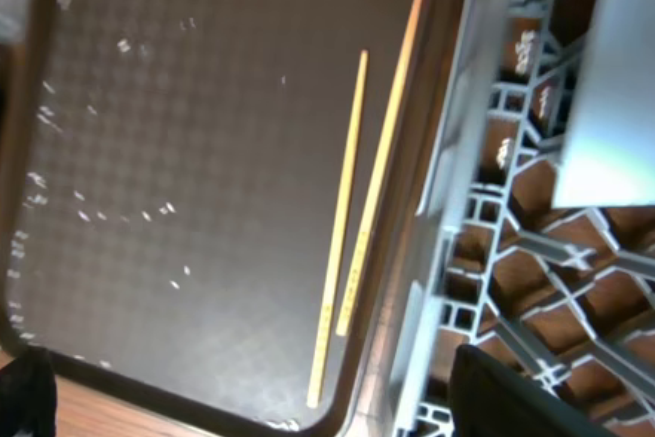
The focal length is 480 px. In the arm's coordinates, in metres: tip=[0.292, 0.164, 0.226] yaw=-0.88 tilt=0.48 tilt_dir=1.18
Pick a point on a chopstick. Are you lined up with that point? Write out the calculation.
Chopstick: pixel (327, 309)
Spot straight below the gripper: (342, 261)
Offset right in the picture: about -0.010 m
Offset up in the picture: about -0.034 m
Picture right, in the arm's axes = (cos(yaw), sin(yaw)) = (cos(-0.88), sin(-0.88)) = (0.637, -0.771)
Picture up, in the arm's axes = (-sin(yaw), cos(yaw)) = (0.771, 0.637)
Move = offset right * picture right + offset up * picture up = -0.010 * (0.637, -0.771) + (-0.034) * (0.771, 0.637) = (-0.033, -0.014) m
Target = tip + move = (0.292, 0.164) + (-0.033, -0.014) = (0.259, 0.150) m
Length of the move = sqrt((-0.033)^2 + (-0.014)^2) = 0.036 m
Lined up (within 0.02 m)? 0.036 >= 0.02, so no
